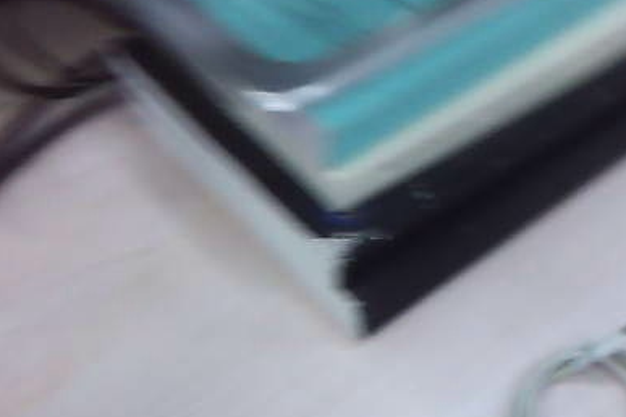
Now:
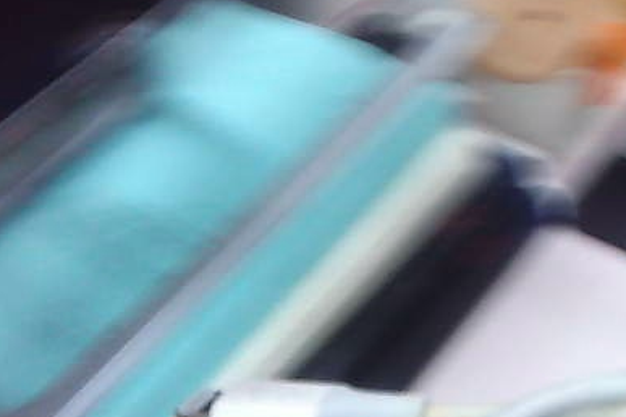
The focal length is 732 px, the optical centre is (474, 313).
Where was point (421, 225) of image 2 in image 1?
[616, 49]
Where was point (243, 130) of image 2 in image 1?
out of view
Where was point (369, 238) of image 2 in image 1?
[578, 39]
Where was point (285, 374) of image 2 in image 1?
[485, 131]
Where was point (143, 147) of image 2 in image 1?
out of view
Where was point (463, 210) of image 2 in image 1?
out of view
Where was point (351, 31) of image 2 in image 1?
out of view
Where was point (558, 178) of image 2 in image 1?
out of view
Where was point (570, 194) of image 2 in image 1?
out of view
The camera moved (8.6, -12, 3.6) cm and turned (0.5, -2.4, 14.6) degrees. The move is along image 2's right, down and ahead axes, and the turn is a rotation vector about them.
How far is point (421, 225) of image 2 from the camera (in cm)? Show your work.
Match in image 1: (616, 49)
Lens distortion: small
Corrected for the turn = (616, 49) rotated by (-0.5, 2.4, -14.6) degrees = (576, 23)
Parallax in y = 23 − 225 = -202 px
Pixels from centre = 23 − 313 = -290 px
Depth = (focal length × move down − pixels from centre × move ahead) / parallax = (732 × (-12) − (-290) × 3.6) / (-202) = (-8784 − (-1044)) / (-202) = -7740 / (-202) = 38.3 cm
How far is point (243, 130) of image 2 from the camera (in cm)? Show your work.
Match in image 1: out of view, so can't triangulate
Depth by eye ≈ 37.4 cm
